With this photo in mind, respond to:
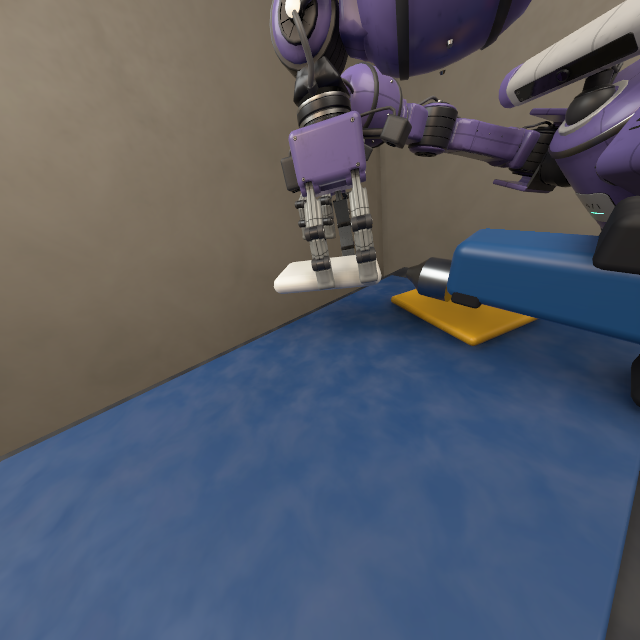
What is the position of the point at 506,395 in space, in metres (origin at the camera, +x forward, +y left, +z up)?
(0.229, -0.188, -0.076)

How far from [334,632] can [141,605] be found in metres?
0.122

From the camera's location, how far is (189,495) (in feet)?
0.641

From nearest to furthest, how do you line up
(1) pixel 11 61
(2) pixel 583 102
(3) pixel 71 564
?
(3) pixel 71 564
(2) pixel 583 102
(1) pixel 11 61

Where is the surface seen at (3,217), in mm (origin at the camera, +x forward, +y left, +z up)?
(988, 1376, 446)

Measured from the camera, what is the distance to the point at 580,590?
0.398 feet

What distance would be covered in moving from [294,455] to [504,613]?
0.154 m

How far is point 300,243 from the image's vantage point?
1867 mm

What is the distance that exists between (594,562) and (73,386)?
196.2 cm

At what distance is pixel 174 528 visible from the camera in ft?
0.577

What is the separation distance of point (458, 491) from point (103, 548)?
27.0 cm

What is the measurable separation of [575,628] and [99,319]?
1.797 meters

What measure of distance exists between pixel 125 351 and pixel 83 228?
698 mm

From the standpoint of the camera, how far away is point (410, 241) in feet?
7.143

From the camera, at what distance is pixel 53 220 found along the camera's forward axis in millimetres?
1072

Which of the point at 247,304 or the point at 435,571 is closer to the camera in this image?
the point at 435,571

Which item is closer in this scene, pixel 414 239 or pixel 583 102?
pixel 583 102

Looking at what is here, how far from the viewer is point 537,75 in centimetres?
49.2

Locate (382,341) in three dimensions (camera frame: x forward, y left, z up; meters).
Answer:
(0.342, -0.094, -0.032)

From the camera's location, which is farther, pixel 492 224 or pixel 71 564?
pixel 492 224

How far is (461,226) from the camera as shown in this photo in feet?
5.840

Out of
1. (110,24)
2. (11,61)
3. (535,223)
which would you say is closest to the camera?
(11,61)

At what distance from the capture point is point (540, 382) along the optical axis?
23.6 centimetres
